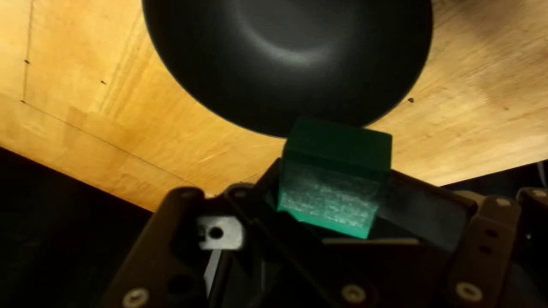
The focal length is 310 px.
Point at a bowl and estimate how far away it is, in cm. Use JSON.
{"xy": [256, 85], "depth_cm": 28.4}
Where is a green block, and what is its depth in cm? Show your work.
Pixel: (336, 171)
Endpoints: (281, 166), (383, 188)
Span in the image = sqrt((383 - 281)^2 + (188 - 166)^2) = 104 px
Real span: about 4.1 cm
Depth = focal length * real span / span in the image = 310 * 4.1 / 104 = 12.2 cm
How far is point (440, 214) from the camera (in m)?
0.12
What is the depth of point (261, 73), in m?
0.29
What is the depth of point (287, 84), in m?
0.29
